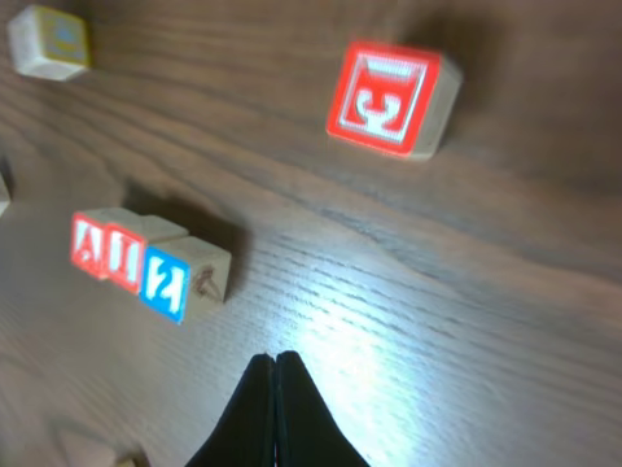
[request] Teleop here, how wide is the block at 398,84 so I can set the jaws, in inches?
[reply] 1.5
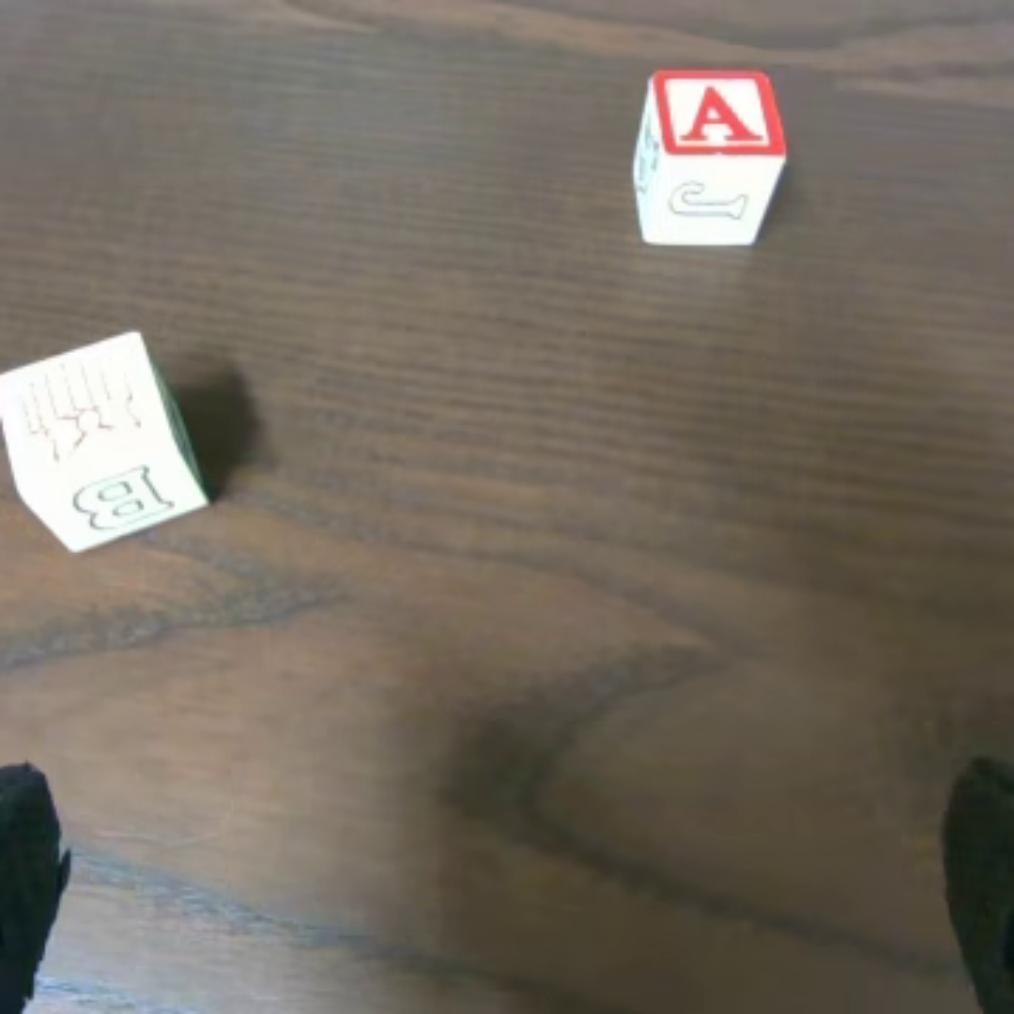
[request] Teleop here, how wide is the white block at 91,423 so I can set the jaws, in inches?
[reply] 1.3
